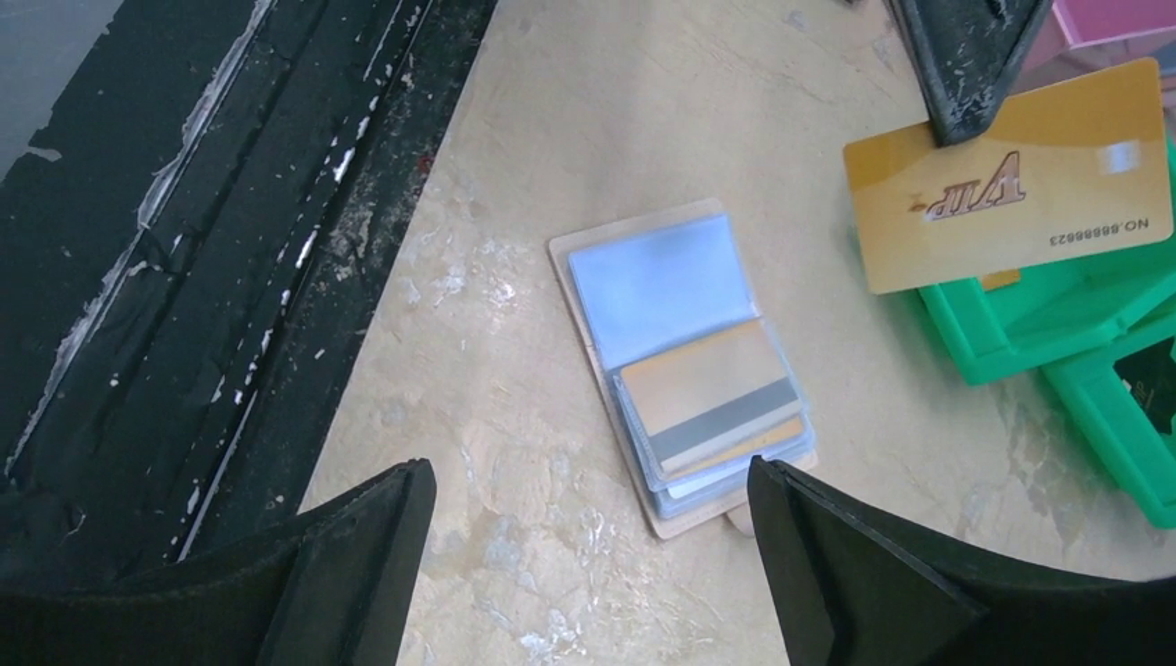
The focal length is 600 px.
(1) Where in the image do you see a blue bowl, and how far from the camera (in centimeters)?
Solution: I don't see a blue bowl.
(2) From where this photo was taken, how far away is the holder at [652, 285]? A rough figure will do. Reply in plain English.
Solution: The distance from the camera to the holder at [652, 285] is 31 cm.
